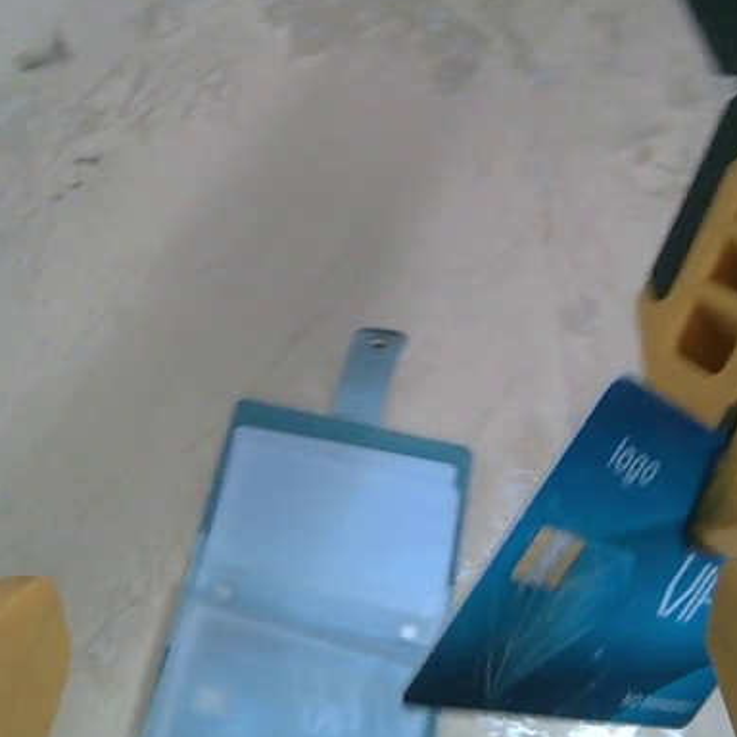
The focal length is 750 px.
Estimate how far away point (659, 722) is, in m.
0.140
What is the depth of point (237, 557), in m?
0.291
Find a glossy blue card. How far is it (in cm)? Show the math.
Location: (582, 590)
Edges: (541, 714), (724, 442)
Apparent size = sqrt((724 - 541)^2 + (714 - 442)^2) = 328 px
Physical size ≈ 5.2 cm
Distance = focal length * physical size / apparent size = 750 * 5.2 / 328 = 11.9 cm
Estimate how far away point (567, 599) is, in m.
0.109
